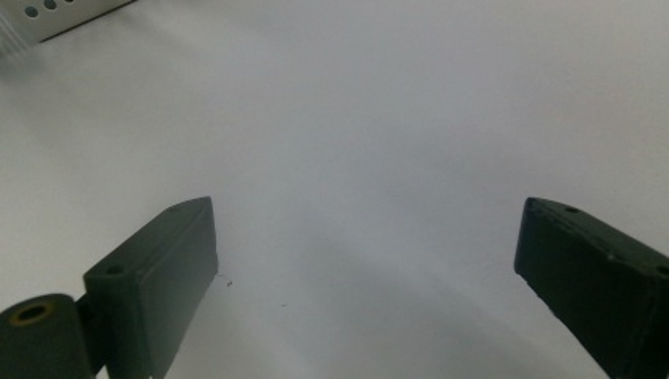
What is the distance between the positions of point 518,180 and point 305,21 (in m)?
0.197

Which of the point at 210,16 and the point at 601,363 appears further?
the point at 210,16

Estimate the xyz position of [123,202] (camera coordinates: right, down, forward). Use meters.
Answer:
(-0.109, 0.007, 0.176)

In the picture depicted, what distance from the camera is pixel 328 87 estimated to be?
0.213m

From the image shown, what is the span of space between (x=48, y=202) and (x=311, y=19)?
8.31 inches

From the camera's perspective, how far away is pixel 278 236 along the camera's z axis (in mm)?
155

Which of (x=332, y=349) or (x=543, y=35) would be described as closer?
(x=332, y=349)

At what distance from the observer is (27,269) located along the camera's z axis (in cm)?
15.9

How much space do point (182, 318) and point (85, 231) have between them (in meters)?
0.130

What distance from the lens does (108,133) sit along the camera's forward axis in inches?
8.32

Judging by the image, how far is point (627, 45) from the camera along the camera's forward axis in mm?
205

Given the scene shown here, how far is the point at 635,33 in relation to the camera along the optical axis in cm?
21.0

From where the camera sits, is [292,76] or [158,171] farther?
[292,76]

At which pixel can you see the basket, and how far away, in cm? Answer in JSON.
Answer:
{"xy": [62, 16], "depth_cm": 29.1}

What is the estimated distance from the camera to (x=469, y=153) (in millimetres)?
170

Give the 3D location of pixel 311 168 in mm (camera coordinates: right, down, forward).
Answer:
(-11, -11, 176)

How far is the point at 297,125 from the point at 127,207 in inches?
3.89

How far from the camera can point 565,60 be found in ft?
0.667
